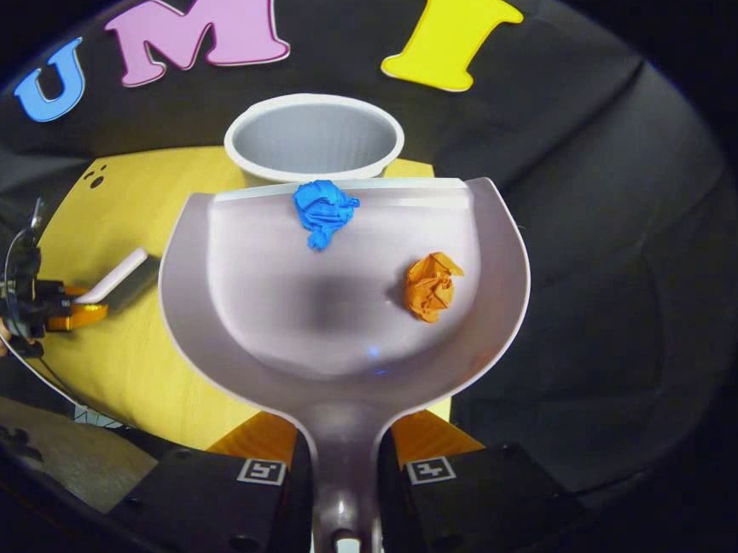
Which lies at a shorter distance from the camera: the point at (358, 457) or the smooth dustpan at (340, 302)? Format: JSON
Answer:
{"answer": "point at (358, 457)"}
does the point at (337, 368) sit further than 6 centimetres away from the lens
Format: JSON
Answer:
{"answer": true}
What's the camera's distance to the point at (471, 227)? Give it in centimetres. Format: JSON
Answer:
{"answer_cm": 18}
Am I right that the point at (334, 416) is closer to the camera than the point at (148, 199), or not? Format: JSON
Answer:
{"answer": true}
